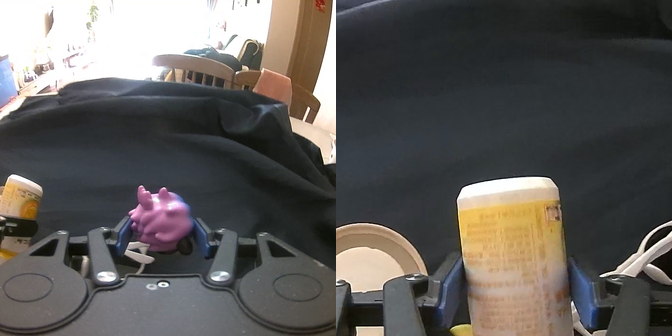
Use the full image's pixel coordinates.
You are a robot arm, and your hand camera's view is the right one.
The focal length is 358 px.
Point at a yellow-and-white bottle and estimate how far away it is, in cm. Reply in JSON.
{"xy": [513, 266], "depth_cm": 11.6}
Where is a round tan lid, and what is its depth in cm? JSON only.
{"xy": [359, 257], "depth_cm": 18.0}
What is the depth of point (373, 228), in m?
0.18
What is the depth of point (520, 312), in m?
0.11
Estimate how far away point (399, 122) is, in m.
0.26
